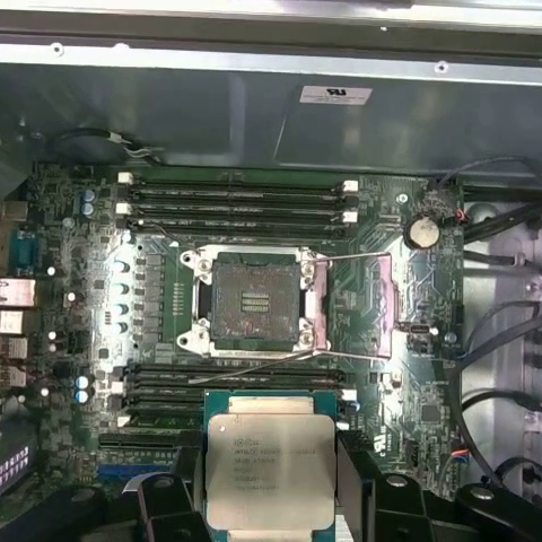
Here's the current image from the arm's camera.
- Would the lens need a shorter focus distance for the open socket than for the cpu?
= no
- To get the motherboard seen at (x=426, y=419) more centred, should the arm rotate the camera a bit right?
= yes
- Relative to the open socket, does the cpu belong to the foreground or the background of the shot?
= the foreground
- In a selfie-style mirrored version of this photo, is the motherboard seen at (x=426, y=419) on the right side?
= no
